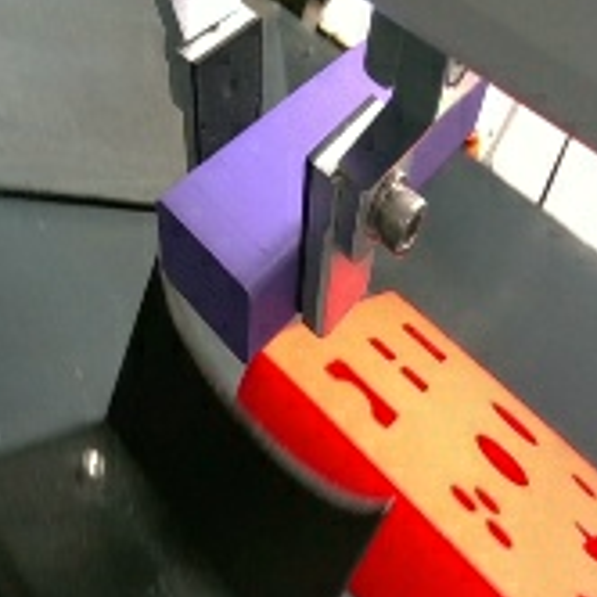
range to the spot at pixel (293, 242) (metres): 0.122
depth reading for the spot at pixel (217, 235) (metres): 0.121
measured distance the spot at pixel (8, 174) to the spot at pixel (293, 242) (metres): 0.303
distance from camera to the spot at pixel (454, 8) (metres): 0.069
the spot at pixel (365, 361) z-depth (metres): 0.339
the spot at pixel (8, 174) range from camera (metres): 0.355
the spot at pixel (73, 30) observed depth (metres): 0.424
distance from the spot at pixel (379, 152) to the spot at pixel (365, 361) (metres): 0.234
